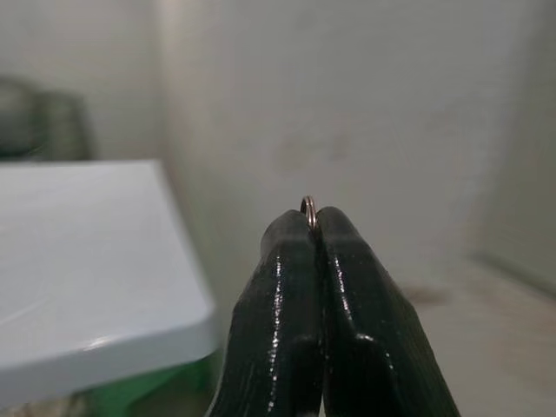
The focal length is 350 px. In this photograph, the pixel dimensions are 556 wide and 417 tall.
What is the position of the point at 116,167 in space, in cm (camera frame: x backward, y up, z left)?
(-90.3, 9.4, 40.9)

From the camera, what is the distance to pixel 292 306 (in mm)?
61

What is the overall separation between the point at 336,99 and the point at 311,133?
0.066m

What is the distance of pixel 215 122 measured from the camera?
34.91 inches

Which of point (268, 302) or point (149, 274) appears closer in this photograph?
point (268, 302)

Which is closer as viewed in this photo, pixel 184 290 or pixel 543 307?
pixel 543 307

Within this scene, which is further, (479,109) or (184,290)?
(184,290)

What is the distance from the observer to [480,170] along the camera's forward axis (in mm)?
219

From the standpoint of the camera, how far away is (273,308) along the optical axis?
0.060 meters

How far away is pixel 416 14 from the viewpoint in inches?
10.03

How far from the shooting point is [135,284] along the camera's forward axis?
1.265 ft

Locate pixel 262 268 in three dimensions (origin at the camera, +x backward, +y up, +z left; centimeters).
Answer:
(-7.0, -1.3, 0.3)

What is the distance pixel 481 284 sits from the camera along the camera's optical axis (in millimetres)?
226

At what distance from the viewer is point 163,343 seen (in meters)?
0.335

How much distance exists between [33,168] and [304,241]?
3.453 ft

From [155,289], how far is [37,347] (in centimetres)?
11.1

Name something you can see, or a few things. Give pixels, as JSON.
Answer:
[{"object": "thin metal key ring", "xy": [307, 209]}]

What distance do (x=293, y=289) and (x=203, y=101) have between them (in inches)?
38.00
